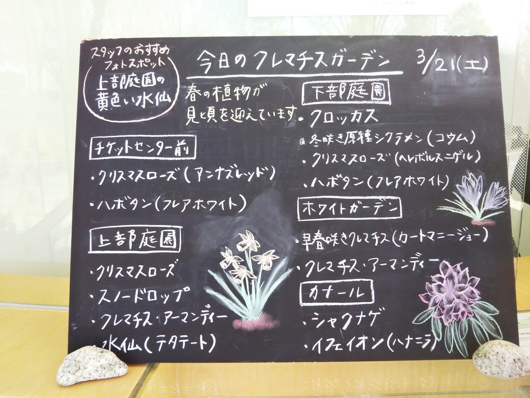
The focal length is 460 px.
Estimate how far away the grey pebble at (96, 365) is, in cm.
58.7
